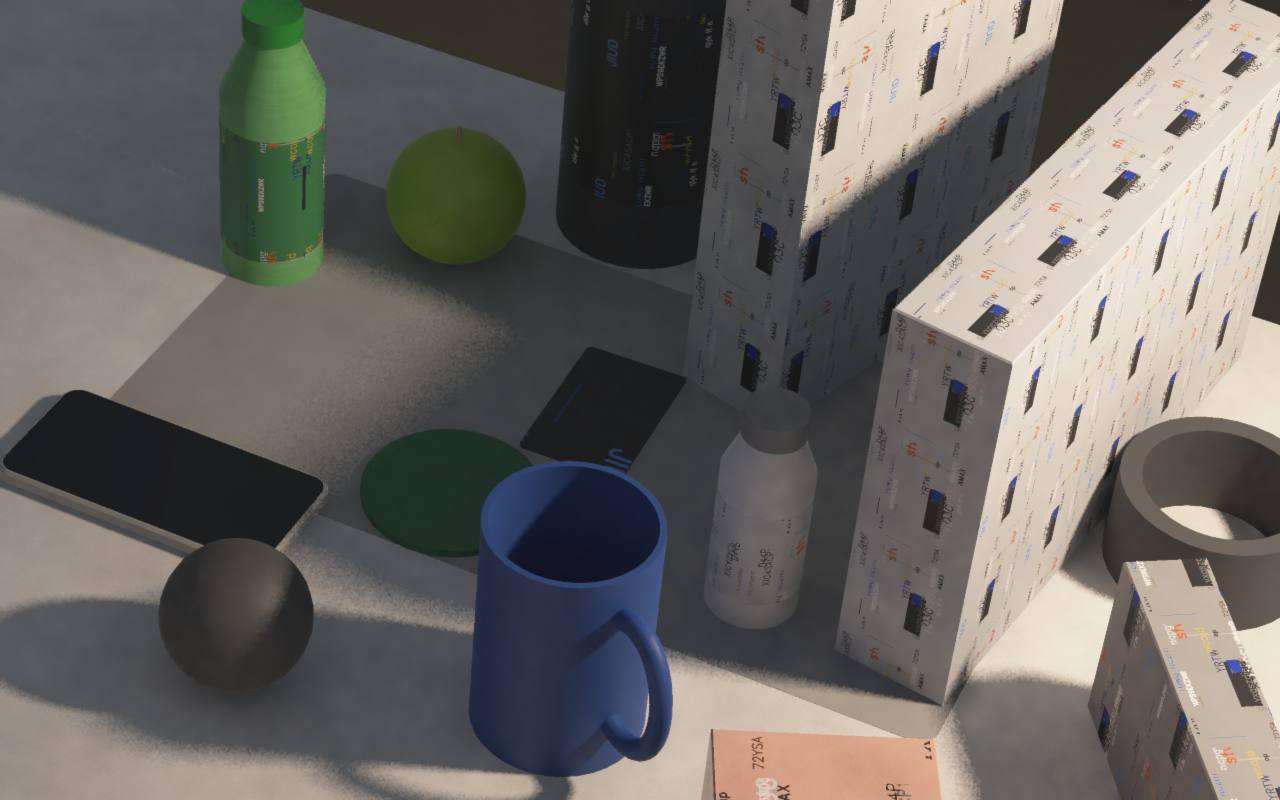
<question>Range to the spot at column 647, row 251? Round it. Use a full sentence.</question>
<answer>From the lens, the spot at column 647, row 251 is about 1.6 m away.</answer>
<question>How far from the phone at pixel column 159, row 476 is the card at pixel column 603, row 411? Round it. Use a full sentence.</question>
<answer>The distance from the card at pixel column 603, row 411 to the phone at pixel column 159, row 476 is 0.2 m.</answer>
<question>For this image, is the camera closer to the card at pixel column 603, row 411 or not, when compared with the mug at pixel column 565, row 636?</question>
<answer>No</answer>
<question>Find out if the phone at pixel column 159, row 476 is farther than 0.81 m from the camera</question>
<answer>Yes</answer>
